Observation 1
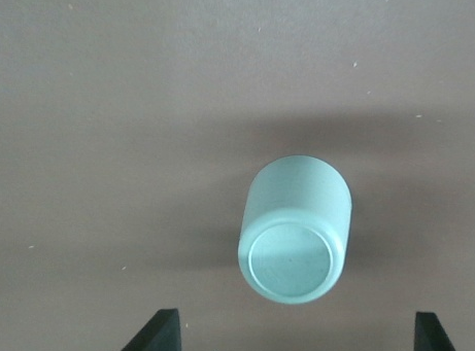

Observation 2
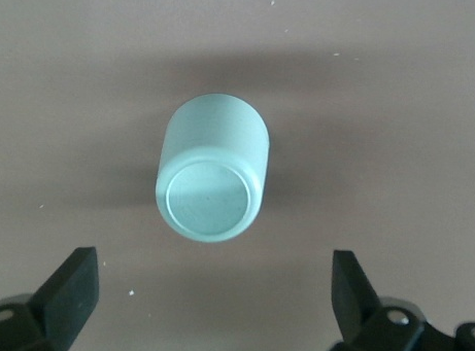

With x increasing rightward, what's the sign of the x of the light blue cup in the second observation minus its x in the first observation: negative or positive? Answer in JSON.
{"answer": "negative"}
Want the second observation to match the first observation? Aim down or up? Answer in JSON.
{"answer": "up"}
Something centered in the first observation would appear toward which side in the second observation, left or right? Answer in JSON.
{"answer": "left"}
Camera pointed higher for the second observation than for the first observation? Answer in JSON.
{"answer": "no"}
